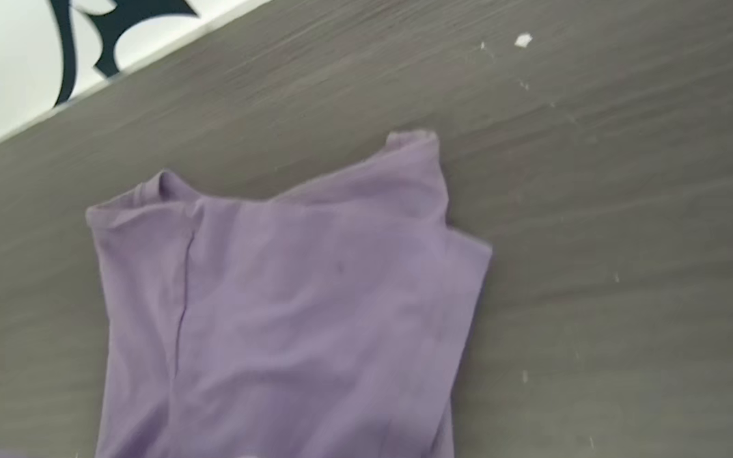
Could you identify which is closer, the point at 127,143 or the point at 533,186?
the point at 533,186

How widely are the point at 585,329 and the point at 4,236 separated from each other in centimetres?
45.5

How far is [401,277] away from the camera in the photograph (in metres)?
0.241

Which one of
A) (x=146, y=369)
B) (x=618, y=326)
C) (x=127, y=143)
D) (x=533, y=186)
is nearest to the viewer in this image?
(x=618, y=326)

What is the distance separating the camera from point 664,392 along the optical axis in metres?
0.199

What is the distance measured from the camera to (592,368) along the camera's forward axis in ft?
0.684

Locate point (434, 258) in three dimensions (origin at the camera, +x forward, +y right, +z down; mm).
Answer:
(239, 32, 15)

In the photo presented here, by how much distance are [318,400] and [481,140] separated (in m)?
0.152

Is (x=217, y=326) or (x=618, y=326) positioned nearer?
(x=618, y=326)

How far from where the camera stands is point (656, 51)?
0.808 ft

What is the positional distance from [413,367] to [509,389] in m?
0.043

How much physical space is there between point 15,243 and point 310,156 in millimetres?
293

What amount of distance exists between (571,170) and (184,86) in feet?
0.892

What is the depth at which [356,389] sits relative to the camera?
0.226 m

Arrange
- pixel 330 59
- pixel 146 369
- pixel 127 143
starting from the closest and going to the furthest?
pixel 146 369, pixel 330 59, pixel 127 143

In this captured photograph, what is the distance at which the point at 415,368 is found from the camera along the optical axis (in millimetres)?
223

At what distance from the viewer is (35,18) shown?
35.0 cm

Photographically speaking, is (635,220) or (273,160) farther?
(273,160)

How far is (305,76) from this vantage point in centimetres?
31.2

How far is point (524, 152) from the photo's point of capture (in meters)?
0.249

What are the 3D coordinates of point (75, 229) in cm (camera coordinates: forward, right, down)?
(34.4, -23.9, -0.1)

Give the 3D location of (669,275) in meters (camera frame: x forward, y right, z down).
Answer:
(0.213, 0.121, 0.020)

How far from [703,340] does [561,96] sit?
0.391 ft
